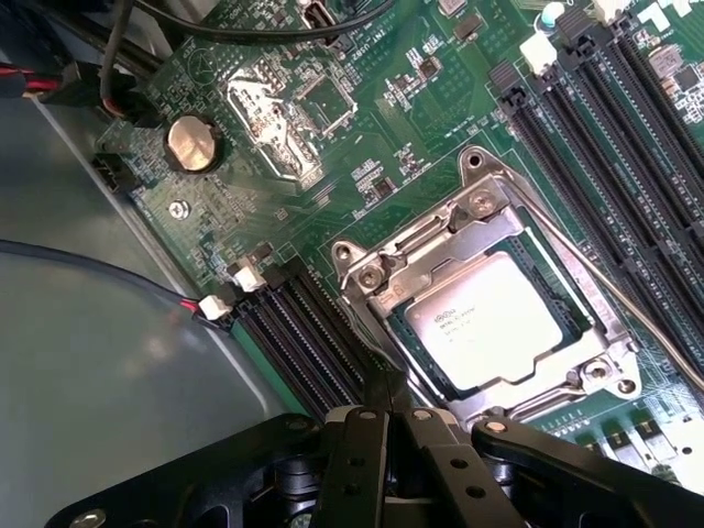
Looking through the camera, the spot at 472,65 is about 13.7 cm away.
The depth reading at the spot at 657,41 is 12.4 cm.
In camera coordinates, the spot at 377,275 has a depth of 15.6 cm.
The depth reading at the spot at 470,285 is 14.8 cm.
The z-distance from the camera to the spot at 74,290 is 14.1 cm.
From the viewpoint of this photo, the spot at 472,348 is 15.3 cm away.
